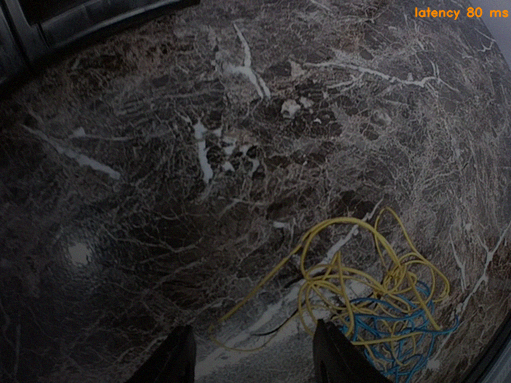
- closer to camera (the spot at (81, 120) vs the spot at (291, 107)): spot at (81, 120)
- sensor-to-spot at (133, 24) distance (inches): 5.8
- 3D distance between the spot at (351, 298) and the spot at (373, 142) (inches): 4.8
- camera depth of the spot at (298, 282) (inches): 6.6
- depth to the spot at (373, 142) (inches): 7.9
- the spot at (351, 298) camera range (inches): 6.9
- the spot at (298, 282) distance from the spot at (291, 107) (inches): 4.7
